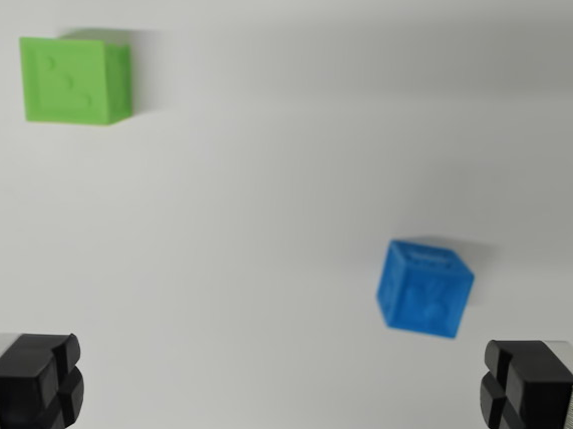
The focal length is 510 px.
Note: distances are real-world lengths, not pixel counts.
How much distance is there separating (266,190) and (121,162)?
115 mm

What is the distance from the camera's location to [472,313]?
43.8cm

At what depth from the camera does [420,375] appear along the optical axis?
45.5 cm

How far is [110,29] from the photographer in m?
0.38

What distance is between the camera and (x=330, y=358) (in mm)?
451

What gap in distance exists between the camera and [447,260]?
0.40m

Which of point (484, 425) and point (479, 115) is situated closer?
point (479, 115)

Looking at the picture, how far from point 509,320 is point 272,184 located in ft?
0.78

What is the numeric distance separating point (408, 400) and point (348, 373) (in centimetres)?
6.2

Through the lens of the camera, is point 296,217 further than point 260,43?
Yes

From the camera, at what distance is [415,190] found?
1.343 feet

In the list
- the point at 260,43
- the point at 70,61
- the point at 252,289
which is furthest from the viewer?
the point at 252,289

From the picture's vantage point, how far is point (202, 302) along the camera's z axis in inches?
17.17

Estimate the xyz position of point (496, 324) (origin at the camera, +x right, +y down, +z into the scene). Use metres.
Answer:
(0.182, 0.095, 0.441)

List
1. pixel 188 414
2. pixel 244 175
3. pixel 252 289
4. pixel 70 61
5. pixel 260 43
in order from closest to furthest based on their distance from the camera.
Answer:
pixel 70 61 → pixel 260 43 → pixel 244 175 → pixel 252 289 → pixel 188 414

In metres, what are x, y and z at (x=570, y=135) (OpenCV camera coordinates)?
(0.221, -0.061, 0.396)

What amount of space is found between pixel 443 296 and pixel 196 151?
22.0 cm

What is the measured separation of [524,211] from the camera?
1.357 ft

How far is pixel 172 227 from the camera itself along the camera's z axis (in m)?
0.42

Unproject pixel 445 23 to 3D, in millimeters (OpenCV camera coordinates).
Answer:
(116, -140, 373)

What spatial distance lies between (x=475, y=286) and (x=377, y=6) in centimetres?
24.0

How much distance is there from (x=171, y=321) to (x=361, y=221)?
0.607ft
